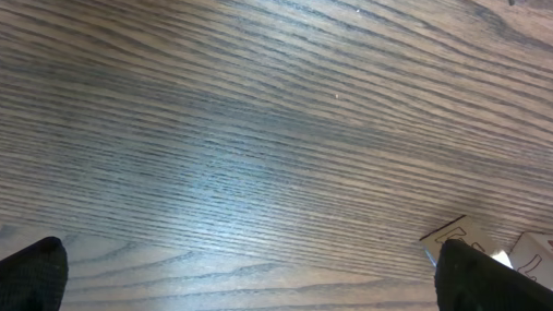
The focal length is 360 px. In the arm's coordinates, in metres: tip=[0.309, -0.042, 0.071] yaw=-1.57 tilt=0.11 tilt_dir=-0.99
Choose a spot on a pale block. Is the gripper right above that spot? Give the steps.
Pale block: at (547, 256)
Spot straight below the gripper: (230, 138)
Offset right in the picture ≈ 0.176 m
Offset up in the picture ≈ -0.069 m
Picture right, in the arm's axes = (cos(yaw), sin(yaw)) = (cos(-1.57), sin(-1.57)) = (0.001, -1.000)
Picture up, in the arm's axes = (-sin(yaw), cos(yaw)) = (1.000, 0.001)
Move = offset right × picture right + offset up × picture up = 0.176 × (0.001, -1.000) + (-0.069) × (1.000, 0.001) = (-0.069, -0.176) m
Target = tip + move = (0.309, -0.042) + (-0.069, -0.176) = (0.240, -0.218) m
Length of the move = √((-0.069)² + (-0.176)²) = 0.189 m
Lined up (within 0.02 m)? 0.189 ≥ 0.02, so no
